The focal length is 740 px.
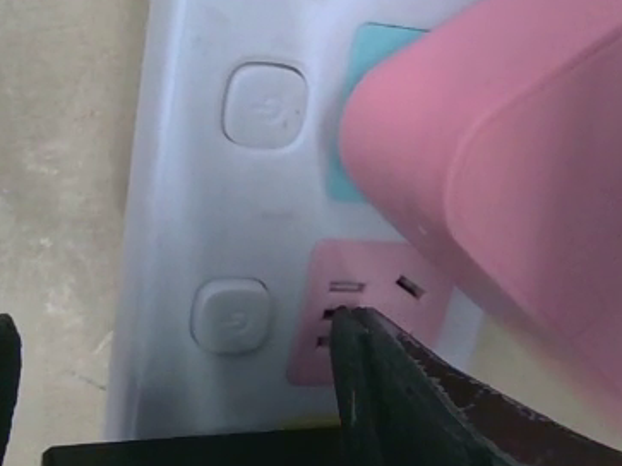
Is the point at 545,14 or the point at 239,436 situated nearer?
the point at 545,14

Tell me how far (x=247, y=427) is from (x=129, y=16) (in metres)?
0.096

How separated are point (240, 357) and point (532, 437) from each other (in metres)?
0.073

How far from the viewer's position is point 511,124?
0.106 metres

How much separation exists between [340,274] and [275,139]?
0.103ft

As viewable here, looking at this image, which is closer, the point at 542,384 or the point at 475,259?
the point at 475,259

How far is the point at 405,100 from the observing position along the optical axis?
4.46 inches

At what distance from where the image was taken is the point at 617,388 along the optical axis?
0.458 feet

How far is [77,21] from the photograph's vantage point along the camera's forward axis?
0.167 m

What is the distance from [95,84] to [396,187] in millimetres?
91

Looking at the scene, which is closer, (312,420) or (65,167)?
(312,420)

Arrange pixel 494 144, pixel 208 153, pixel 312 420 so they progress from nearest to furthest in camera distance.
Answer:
pixel 494 144 < pixel 208 153 < pixel 312 420

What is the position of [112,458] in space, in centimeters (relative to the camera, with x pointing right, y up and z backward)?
(-3.6, -4.1, -13.2)

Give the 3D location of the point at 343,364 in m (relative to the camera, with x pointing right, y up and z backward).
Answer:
(0.005, -0.023, -0.134)

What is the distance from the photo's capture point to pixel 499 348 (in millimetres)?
202

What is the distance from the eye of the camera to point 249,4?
0.121 m

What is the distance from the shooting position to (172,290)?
138mm

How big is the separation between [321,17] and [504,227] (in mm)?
46

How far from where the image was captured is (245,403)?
0.151 m

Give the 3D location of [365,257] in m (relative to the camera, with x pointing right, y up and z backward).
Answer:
(0.010, -0.005, -0.147)

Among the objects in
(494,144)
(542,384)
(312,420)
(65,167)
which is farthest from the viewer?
(542,384)

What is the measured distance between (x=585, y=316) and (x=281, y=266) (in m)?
0.053

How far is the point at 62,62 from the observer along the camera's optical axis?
17.0cm
